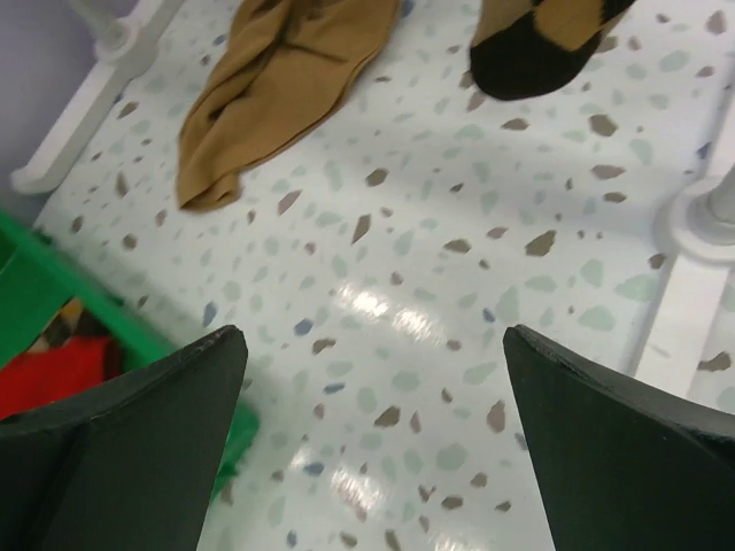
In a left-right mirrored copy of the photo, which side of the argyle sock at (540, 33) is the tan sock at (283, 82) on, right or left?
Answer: Right.
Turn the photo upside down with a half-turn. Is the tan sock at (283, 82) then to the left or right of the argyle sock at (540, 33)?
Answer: Right.
